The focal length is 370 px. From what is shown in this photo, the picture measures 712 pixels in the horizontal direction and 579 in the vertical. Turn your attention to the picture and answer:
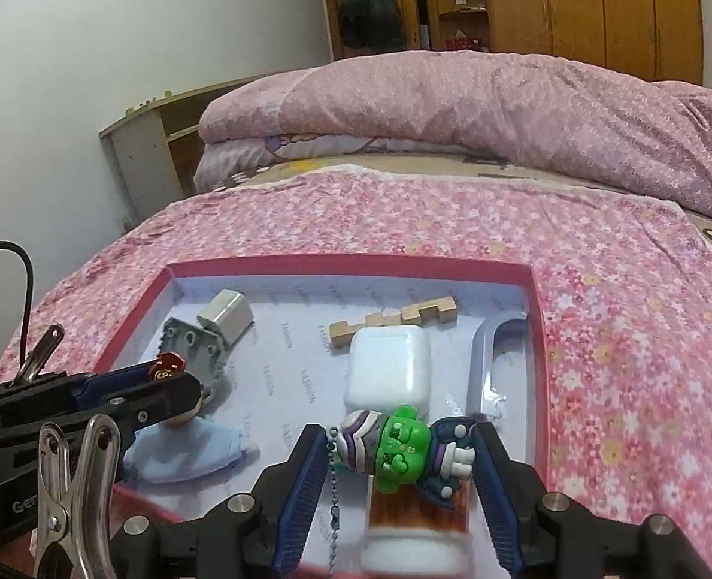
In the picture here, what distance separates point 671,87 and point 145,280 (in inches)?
35.52

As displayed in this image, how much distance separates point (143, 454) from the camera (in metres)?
0.174

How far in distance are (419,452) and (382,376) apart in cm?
7.4

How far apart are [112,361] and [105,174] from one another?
1528 mm

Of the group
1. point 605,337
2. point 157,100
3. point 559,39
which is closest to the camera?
point 605,337

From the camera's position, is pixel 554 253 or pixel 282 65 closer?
pixel 554 253

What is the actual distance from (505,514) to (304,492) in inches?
1.94

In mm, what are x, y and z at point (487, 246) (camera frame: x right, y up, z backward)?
(107, 38, -291)

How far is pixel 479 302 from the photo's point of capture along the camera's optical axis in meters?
0.216

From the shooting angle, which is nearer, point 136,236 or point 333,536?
point 333,536

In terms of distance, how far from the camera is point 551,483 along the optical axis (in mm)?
133

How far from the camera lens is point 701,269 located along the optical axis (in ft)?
0.779

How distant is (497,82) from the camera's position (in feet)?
1.840

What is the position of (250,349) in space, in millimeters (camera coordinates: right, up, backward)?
(-70, -38, -232)

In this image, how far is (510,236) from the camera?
12.39 inches

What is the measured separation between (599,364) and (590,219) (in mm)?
240

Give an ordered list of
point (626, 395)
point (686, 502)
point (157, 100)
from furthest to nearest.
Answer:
1. point (157, 100)
2. point (626, 395)
3. point (686, 502)

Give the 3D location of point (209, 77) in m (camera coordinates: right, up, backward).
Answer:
(-0.858, 1.219, -1.734)

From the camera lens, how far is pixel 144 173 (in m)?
1.324

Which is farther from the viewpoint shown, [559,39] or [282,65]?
[282,65]

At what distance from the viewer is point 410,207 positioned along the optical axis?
39.2cm

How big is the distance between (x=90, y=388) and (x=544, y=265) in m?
0.292

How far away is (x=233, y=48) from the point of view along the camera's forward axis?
184.0 centimetres
